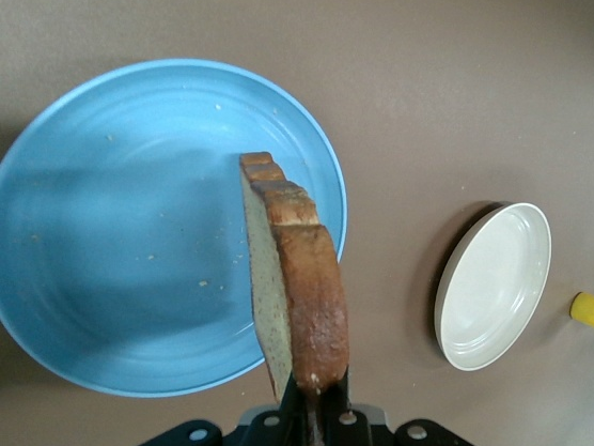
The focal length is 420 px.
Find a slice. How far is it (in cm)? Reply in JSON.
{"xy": [291, 290], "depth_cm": 12.5}
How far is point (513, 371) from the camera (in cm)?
61.1
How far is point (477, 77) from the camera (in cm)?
37.9
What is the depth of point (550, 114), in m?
0.472
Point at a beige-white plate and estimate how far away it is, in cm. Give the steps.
Location: (495, 286)
Edge pixels: (452, 365), (532, 204)
Size in pixels = √((532 - 452)² + (365 - 204)²) = 180 px
Real size ≈ 19.7 cm
Depth = focal length × real size / size in pixels = 420 × 19.7 / 180 = 46.0 cm
